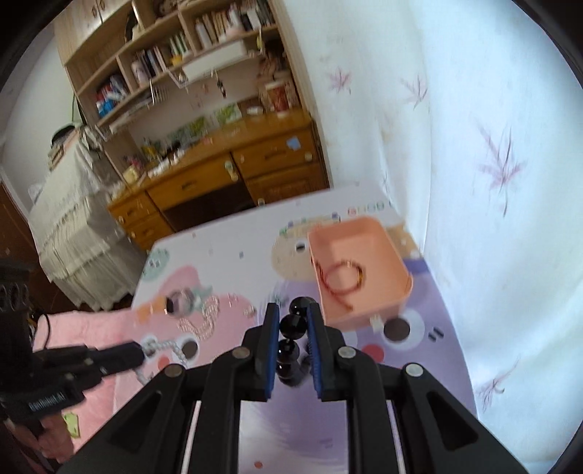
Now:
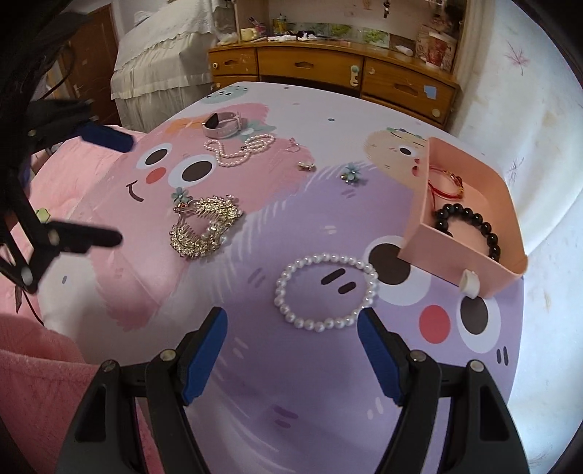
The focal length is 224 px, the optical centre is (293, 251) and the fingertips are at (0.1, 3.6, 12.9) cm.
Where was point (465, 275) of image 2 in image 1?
[371, 322]
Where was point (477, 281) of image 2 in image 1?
[379, 320]
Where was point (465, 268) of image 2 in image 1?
[369, 317]
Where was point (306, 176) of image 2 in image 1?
[254, 320]
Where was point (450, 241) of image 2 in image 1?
[353, 314]
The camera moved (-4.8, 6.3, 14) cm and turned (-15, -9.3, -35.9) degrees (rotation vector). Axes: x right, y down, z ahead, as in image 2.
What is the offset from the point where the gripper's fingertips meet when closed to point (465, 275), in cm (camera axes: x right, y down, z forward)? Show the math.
Same point in image 1: (371, 322)
Lens distortion: too large to triangulate
Depth by eye ≈ 14.1 cm
Right of the camera ≈ 14.0 cm
Down from the camera ≈ 2.0 cm
Offset = (right, down, depth) - fingertips = (14.0, 2.0, 14.1) - (0.1, 3.6, 12.9) = (13.9, -1.6, 1.2) cm
Between the fingers? no
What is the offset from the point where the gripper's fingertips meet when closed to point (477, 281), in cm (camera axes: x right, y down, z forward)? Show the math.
Same point in image 1: (379, 320)
Lens distortion: too large to triangulate
Depth by eye ≈ 13.4 cm
Right of the camera ≈ 14.9 cm
Down from the camera ≈ 2.4 cm
Offset = (right, down, depth) - fingertips = (14.9, 2.4, 13.4) - (0.1, 3.6, 12.9) = (14.8, -1.2, 0.5) cm
Between the fingers? no
